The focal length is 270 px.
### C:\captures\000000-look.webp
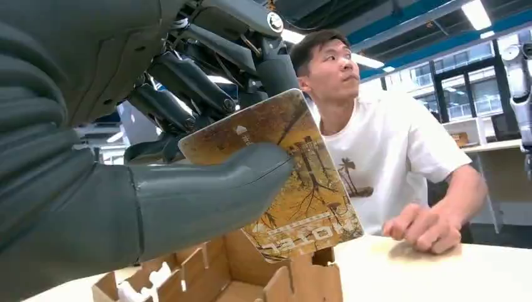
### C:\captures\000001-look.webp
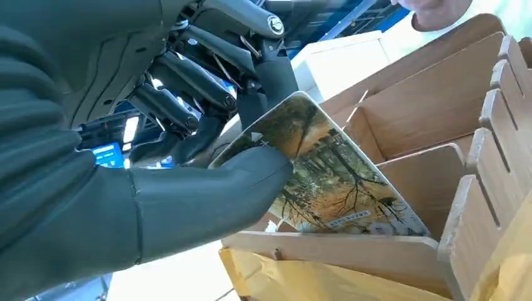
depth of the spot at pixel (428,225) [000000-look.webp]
From where the picture was taken, the spot at pixel (428,225) is about 15.5 inches away.
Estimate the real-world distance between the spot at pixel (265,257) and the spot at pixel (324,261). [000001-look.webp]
Measured in 3D, the distance from the spot at pixel (265,257) to the spot at pixel (324,261) is 2.3 inches.
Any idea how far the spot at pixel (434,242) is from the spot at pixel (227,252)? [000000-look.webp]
As the crow flies, the spot at pixel (434,242) to the spot at pixel (227,252) is 12.0 inches.
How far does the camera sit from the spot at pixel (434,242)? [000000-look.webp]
The range from the camera to the spot at pixel (434,242) is 15.3 inches.
